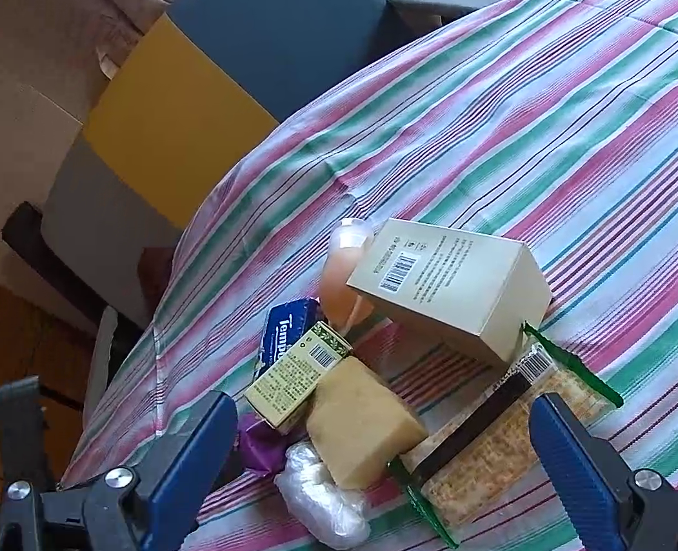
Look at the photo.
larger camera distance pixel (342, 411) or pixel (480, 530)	pixel (342, 411)
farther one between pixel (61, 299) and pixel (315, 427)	pixel (61, 299)
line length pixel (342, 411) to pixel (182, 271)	0.36m
